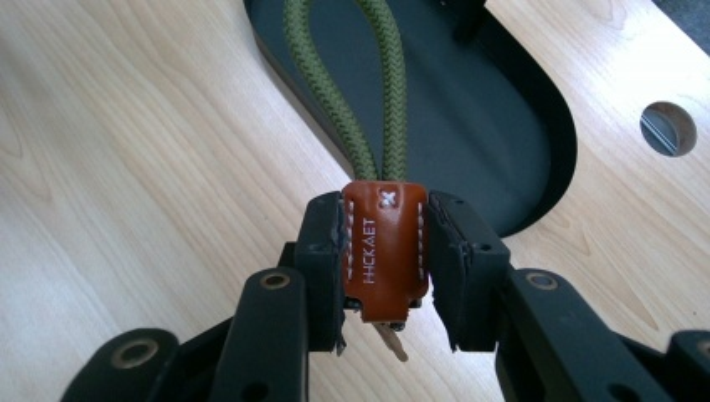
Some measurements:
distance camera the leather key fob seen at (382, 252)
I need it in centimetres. I'd estimate 9.6 cm.
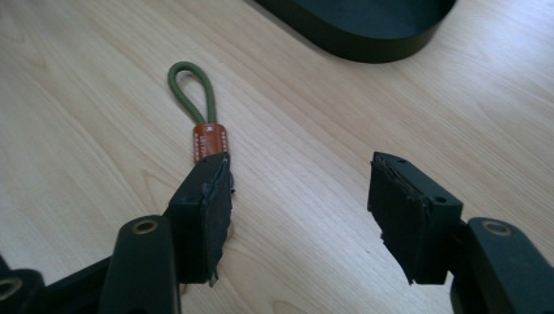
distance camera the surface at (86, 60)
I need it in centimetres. I'd estimate 24.8 cm.
